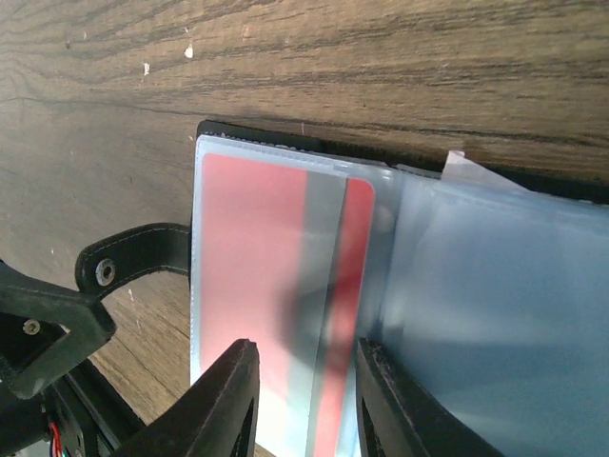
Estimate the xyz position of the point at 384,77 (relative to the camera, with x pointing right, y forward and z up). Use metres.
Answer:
(0.019, 0.085, 0.035)

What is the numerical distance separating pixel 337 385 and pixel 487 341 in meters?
0.042

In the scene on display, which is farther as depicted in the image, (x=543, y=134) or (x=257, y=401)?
(x=257, y=401)

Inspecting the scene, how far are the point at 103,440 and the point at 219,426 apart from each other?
0.958 feet

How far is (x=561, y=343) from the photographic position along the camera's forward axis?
6.2 centimetres

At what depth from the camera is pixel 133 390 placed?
0.225 metres

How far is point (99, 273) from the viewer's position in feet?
0.423

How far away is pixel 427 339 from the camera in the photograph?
7.7 cm

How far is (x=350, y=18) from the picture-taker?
89mm

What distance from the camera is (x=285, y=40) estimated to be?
103 millimetres

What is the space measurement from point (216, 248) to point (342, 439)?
0.065m

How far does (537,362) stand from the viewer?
0.065m

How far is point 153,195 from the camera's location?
16.8 cm

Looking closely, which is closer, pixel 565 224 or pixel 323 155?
pixel 565 224

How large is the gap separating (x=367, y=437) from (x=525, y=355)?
0.040 m

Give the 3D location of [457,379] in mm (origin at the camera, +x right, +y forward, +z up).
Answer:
(31, 75, -31)

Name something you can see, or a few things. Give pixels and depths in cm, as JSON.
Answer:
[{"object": "red card", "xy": [252, 287], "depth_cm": 10.8}]

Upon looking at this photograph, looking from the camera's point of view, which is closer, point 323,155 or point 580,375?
point 580,375
